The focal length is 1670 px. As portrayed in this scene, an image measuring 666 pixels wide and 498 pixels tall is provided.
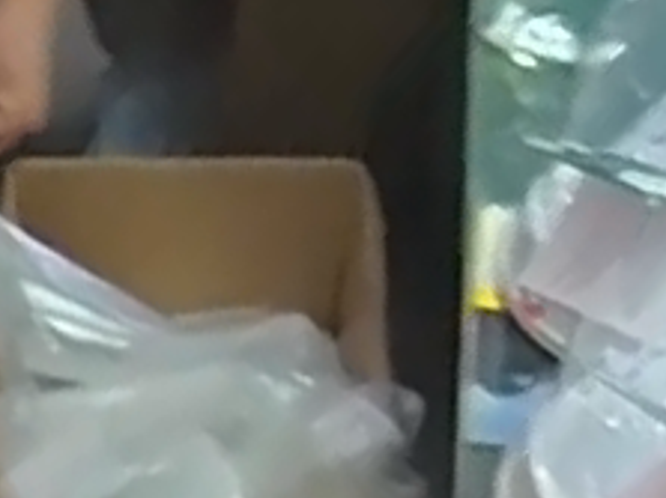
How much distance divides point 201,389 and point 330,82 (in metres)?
0.495

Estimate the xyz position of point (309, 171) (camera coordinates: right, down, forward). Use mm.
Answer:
(-19, -62, 1331)

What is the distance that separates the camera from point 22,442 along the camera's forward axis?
1.077 metres

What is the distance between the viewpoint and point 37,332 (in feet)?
3.660

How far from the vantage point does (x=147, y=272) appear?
135.7cm

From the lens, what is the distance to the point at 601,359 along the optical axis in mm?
754

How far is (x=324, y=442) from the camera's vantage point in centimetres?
106.7

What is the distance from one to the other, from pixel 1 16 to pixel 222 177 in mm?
238

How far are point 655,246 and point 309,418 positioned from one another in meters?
0.473

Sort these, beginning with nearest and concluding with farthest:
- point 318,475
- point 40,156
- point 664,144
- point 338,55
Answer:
point 664,144, point 318,475, point 40,156, point 338,55

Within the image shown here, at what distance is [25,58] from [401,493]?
0.424 meters

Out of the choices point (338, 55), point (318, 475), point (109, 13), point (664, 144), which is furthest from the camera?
point (109, 13)

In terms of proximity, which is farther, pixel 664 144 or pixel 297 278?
pixel 297 278

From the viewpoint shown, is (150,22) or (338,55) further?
(150,22)

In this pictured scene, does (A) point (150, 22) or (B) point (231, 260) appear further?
(A) point (150, 22)

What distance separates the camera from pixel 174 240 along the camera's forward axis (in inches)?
53.25

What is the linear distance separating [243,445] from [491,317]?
0.330 m

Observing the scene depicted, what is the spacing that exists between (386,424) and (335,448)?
3.9cm

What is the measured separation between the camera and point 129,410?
3.756 feet

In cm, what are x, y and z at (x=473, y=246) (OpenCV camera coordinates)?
(7.5, -0.1, 90.7)

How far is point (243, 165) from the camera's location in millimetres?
1335

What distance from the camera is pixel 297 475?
3.534 feet

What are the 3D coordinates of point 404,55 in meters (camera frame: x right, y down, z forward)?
(0.067, -0.183, 1.592)
